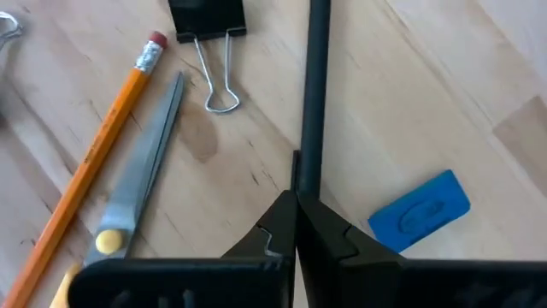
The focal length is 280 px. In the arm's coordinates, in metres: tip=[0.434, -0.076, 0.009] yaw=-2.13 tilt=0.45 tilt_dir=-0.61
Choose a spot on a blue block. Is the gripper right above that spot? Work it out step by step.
Blue block: at (420, 212)
Spot straight below the gripper: (296, 202)
Offset right in the image ≈ 0.056 m
Offset up in the image ≈ -0.005 m
Image right, in the arm's axes = (cos(yaw), sin(yaw)) = (cos(-2.13), sin(-2.13)) = (-0.531, -0.848)
Image up, in the arm's axes = (-sin(yaw), cos(yaw)) = (0.848, -0.531)
Move = offset right × image right + offset up × image up = 0.056 × (-0.531, -0.848) + (-0.005) × (0.848, -0.531) = (-0.034, -0.045) m
New position = tip + move = (0.434, -0.076) + (-0.034, -0.045) = (0.400, -0.121) m
Distance to move = √((-0.034)² + (-0.045)²) = 0.056 m
Lined up (within 0.02 m)? 0.056 ≥ 0.02, so no
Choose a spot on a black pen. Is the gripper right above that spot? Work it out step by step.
Black pen: at (315, 94)
Spot straight below the gripper: (296, 202)
Offset right in the image ≈ 0.008 m
Offset up in the image ≈ 0.049 m
Image right, in the arm's axes = (cos(yaw), sin(yaw)) = (cos(-2.13), sin(-2.13)) = (-0.531, -0.848)
Image up, in the arm's axes = (-sin(yaw), cos(yaw)) = (0.848, -0.531)
Move = offset right × image right + offset up × image up = 0.008 × (-0.531, -0.848) + 0.049 × (0.848, -0.531) = (0.037, -0.033) m
New position = tip + move = (0.434, -0.076) + (0.037, -0.033) = (0.471, -0.109) m
Distance to move = √(0.037² + (-0.033)²) = 0.050 m
Lined up (within 0.02 m)? 0.050 ≥ 0.02, so no
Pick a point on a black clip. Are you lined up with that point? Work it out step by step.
Black clip: at (208, 17)
Spot straight below the gripper: (296, 202)
Offset right in the image ≈ -0.040 m
Offset up in the image ≈ 0.083 m
Image right, in the arm's axes = (cos(yaw), sin(yaw)) = (cos(-2.13), sin(-2.13)) = (-0.531, -0.848)
Image up, in the arm's axes = (-sin(yaw), cos(yaw)) = (0.848, -0.531)
Move = offset right × image right + offset up × image up = -0.040 × (-0.531, -0.848) + 0.083 × (0.848, -0.531) = (0.092, -0.010) m
New position = tip + move = (0.434, -0.076) + (0.092, -0.010) = (0.526, -0.086) m
Distance to move = √(0.092² + (-0.010)²) = 0.093 m
Lined up (within 0.02 m)? 0.093 ≥ 0.02, so no
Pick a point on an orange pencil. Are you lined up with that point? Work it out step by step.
Orange pencil: at (102, 146)
Spot straight below the gripper: (296, 202)
Offset right in the image ≈ -0.086 m
Offset up in the image ≈ 0.025 m
Image right, in the arm's axes = (cos(yaw), sin(yaw)) = (cos(-2.13), sin(-2.13)) = (-0.531, -0.848)
Image up, in the arm's axes = (-sin(yaw), cos(yaw)) = (0.848, -0.531)
Move = offset right × image right + offset up × image up = -0.086 × (-0.531, -0.848) + 0.025 × (0.848, -0.531) = (0.067, 0.060) m
New position = tip + move = (0.434, -0.076) + (0.067, 0.060) = (0.501, -0.016) m
Distance to move = √(0.067² + 0.060²) = 0.090 m
Lined up (within 0.02 m)? 0.090 ≥ 0.02, so no
